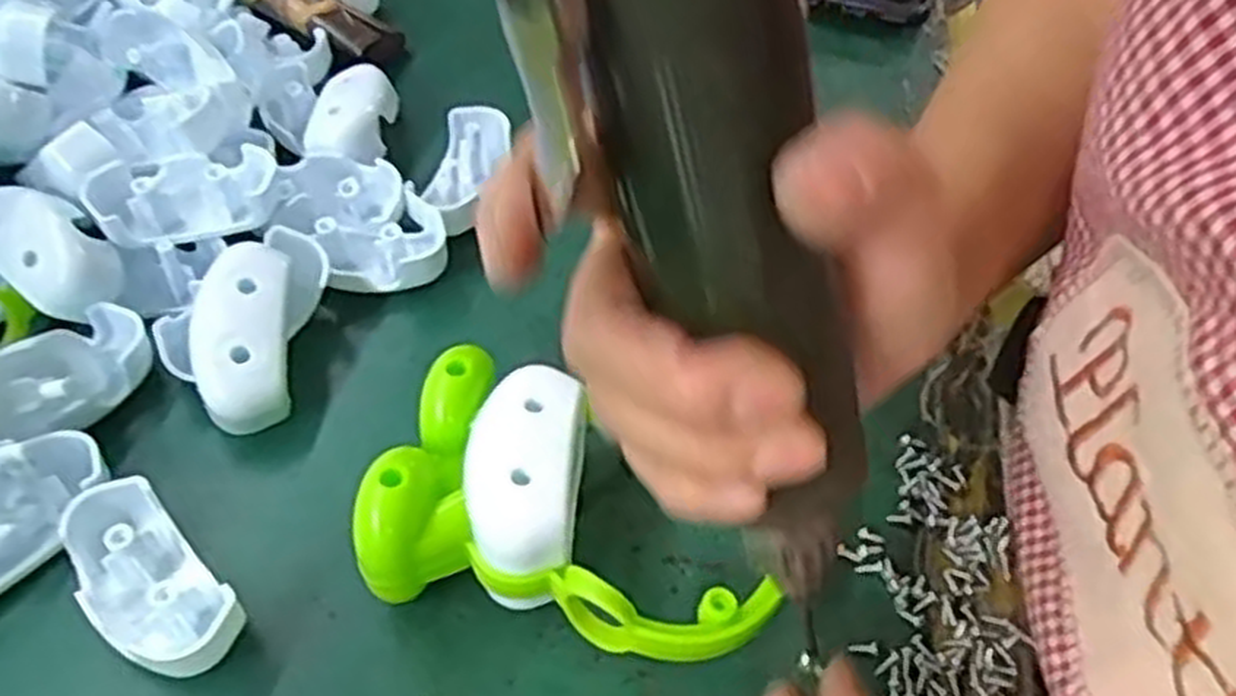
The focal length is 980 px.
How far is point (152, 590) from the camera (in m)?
0.281
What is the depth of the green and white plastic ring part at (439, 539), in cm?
29.6
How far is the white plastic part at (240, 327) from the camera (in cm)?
34.0
